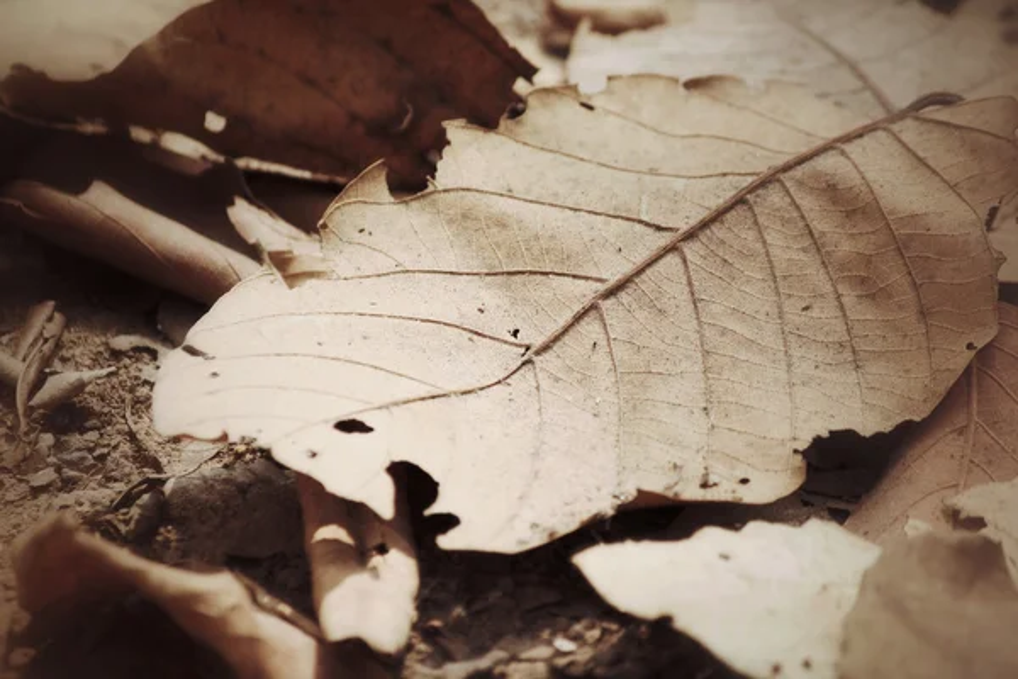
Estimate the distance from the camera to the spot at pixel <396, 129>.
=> Looks like 29.8cm.
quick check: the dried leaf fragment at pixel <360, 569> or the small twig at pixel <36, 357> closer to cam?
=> The dried leaf fragment is closer to the camera.
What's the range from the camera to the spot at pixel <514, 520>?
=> It's about 20.7cm away.
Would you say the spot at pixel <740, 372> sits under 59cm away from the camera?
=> Yep.
